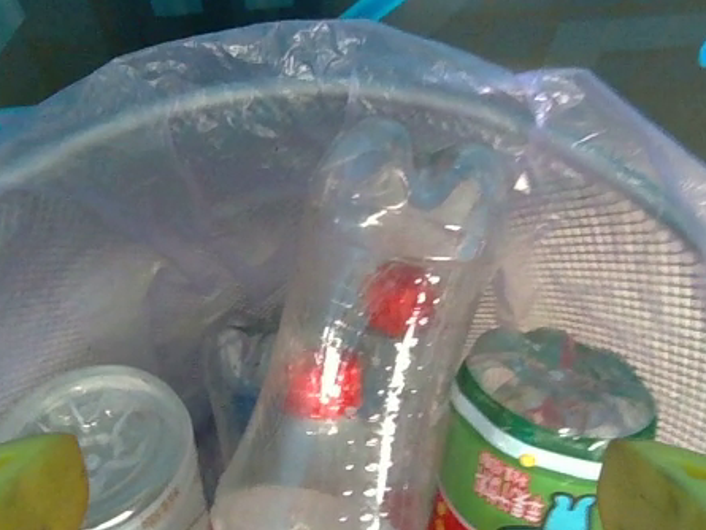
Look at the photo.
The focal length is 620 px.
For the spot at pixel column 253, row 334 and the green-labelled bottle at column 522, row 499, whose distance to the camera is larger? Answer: spot at pixel column 253, row 334
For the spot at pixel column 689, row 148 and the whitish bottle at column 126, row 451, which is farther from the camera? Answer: spot at pixel column 689, row 148
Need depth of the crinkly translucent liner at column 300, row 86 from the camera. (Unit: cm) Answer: 17.7
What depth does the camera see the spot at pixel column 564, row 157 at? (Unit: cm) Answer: 17.0
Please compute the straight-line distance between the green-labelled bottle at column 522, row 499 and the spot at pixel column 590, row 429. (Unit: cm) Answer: 2.8
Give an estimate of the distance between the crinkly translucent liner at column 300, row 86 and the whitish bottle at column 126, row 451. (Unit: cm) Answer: 12.7
